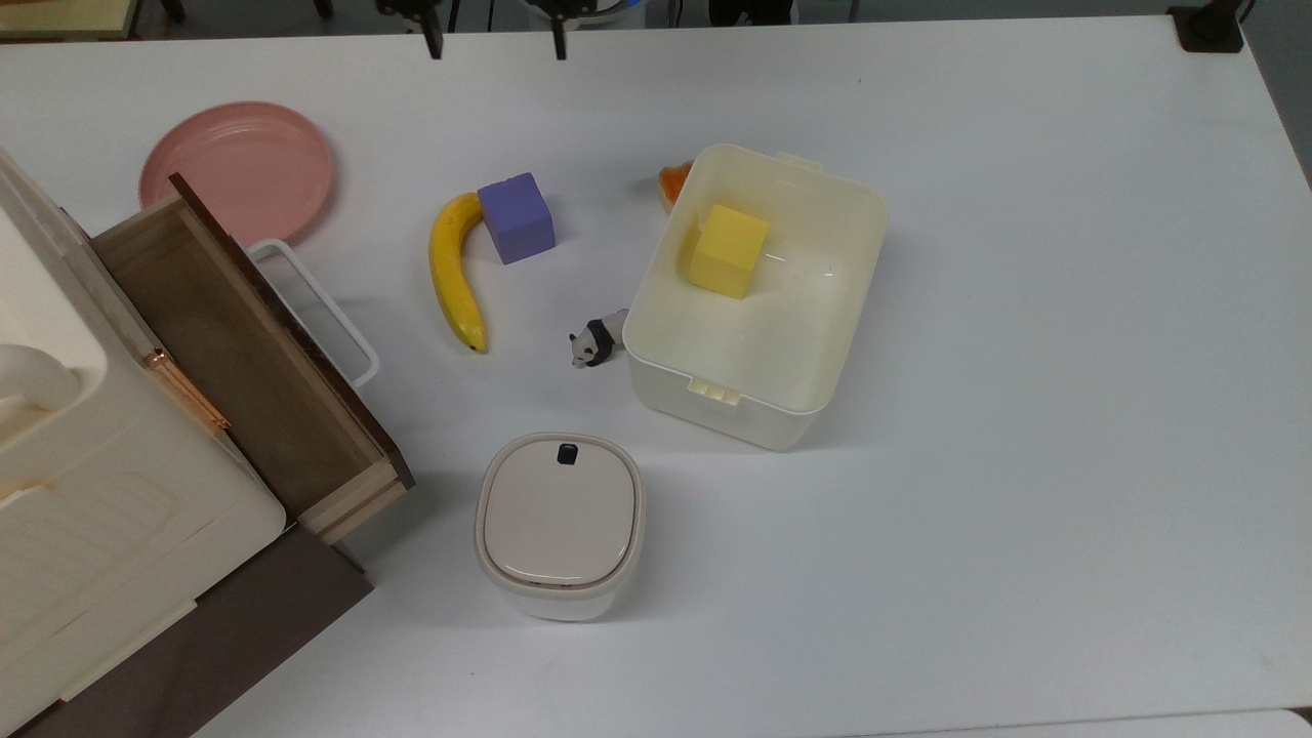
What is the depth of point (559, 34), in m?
0.656
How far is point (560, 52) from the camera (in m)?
0.672
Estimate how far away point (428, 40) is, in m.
0.663
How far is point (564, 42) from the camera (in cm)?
66.8
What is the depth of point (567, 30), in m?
0.657
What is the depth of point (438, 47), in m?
0.677
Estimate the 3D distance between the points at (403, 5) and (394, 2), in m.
0.010
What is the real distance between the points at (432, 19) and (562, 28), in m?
0.094
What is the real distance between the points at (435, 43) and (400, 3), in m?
0.039
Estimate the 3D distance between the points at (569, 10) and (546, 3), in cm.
1.9
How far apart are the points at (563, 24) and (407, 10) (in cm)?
10.9
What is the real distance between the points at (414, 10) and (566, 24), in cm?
10.5
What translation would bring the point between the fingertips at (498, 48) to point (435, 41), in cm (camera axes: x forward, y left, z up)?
-1.7, 4.4, -0.1
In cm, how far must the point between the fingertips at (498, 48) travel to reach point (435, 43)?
4.7
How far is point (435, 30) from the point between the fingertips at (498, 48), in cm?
4.7
